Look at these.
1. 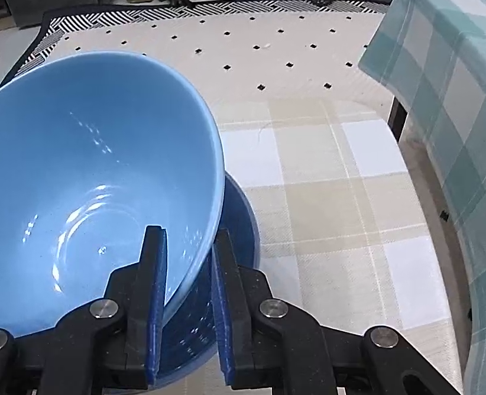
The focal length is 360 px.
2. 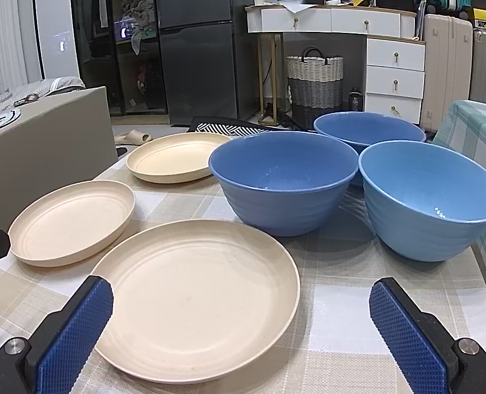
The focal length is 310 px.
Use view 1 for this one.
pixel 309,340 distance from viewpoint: 74 millimeters
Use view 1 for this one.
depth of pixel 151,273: 94 millimeters
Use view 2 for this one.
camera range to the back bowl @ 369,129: 529 millimeters
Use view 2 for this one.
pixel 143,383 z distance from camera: 221 millimeters
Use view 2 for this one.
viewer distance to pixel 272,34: 1877 millimeters
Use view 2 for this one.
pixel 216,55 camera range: 1885 millimeters
